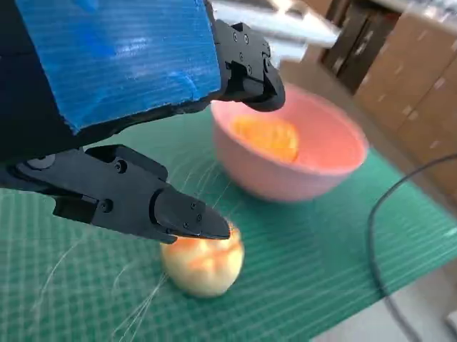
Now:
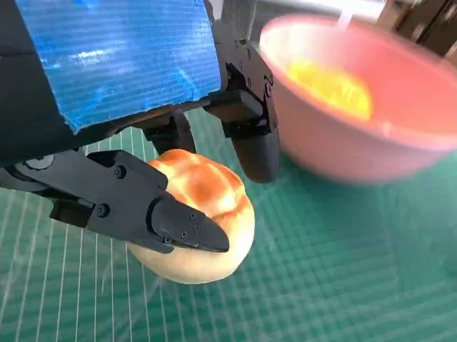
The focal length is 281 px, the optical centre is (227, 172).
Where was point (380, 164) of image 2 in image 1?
[301, 187]
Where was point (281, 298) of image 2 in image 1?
[245, 291]
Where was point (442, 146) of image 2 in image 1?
[336, 172]
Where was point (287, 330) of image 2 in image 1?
[251, 313]
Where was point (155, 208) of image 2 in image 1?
on the gripper
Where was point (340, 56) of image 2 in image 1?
hidden
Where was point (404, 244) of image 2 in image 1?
[328, 242]
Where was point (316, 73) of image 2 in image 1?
[253, 121]
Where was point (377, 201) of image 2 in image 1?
[307, 213]
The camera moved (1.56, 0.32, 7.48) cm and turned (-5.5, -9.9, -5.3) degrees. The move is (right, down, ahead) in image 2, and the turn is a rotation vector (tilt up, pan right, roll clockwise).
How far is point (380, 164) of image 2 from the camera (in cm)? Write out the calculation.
Same point in image 1: (301, 187)
Lens distortion: small
Without the rotation = (301, 187) rotated by (5.5, 9.9, 5.3) degrees = (355, 170)
Disparity in x = 355 − 380 = -25 px
Pixels from centre = 355 − 227 = 128 px
Depth = (focal length × move right − pixels from centre × move ahead) ÷ disparity = (281 × 1.56 − 128 × 7.48) ÷ (-25) = (438.36 − 957.44) ÷ (-25) = -519.08 ÷ (-25) = 20.8 cm
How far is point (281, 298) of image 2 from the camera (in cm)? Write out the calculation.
Same point in image 1: (245, 291)
Lens distortion: small
Without the rotation = (245, 291) rotated by (5.5, 9.9, 5.3) degrees = (283, 266)
Disparity in y = 266 − 298 = -32 px
Pixels from centre = 266 − 172 = 94 px
Depth = (focal length × move down − pixels from centre × move ahead) ÷ disparity = (281 × 0.32 − 94 × 7.48) ÷ (-32) = (89.92 − 703.12) ÷ (-32) = -613.2 ÷ (-32) = 19.2 cm
